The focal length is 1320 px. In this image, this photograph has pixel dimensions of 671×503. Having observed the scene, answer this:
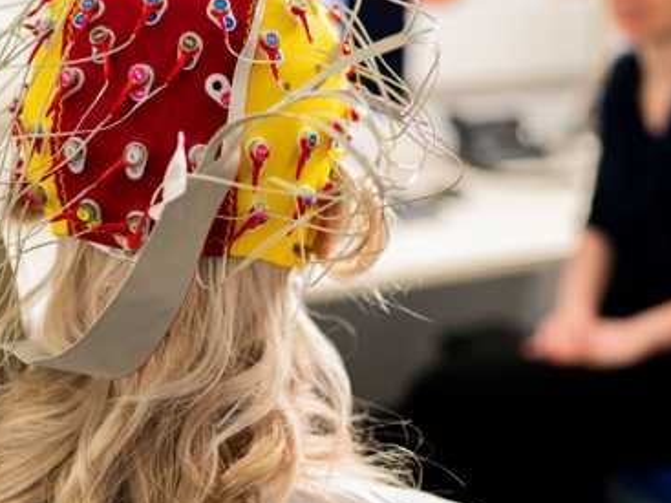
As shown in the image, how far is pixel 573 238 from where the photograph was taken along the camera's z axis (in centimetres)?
233

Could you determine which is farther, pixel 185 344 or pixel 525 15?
pixel 525 15

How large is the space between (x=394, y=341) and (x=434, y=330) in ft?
0.34

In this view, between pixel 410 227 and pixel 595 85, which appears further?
pixel 595 85

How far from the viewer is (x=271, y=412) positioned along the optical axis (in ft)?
2.89

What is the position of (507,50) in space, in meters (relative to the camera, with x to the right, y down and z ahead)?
(0.38, -0.45, 2.98)

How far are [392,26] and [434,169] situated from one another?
69cm

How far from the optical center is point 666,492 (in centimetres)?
191

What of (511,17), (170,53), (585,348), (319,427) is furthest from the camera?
(511,17)

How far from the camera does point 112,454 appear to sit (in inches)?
33.4

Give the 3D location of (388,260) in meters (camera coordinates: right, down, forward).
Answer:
(0.09, 0.01, 2.17)

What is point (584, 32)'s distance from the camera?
121 inches

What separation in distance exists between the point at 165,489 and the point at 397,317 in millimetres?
2263

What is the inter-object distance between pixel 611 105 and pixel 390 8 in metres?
0.41

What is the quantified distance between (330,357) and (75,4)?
12.3 inches

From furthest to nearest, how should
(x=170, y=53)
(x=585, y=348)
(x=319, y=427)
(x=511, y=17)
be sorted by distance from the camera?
(x=511, y=17), (x=585, y=348), (x=319, y=427), (x=170, y=53)

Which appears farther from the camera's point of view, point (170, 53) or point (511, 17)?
point (511, 17)

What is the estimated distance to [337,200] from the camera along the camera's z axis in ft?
2.68

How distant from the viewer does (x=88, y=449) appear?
86 cm

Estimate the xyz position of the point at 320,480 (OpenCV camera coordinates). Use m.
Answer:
(-0.01, 0.15, 0.86)

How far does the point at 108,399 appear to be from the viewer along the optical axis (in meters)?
0.87

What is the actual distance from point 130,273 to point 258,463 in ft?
0.53

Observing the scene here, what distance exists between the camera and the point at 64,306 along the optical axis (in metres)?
0.89
